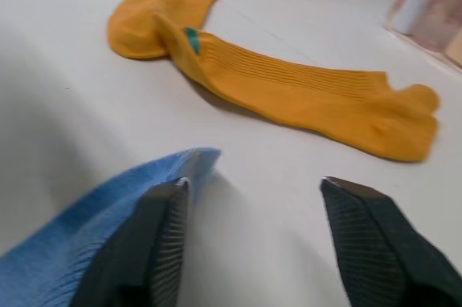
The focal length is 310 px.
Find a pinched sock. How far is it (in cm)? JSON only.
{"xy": [353, 107], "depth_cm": 21.8}
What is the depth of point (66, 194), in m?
0.141
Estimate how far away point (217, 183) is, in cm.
15.7
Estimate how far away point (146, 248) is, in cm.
6.4
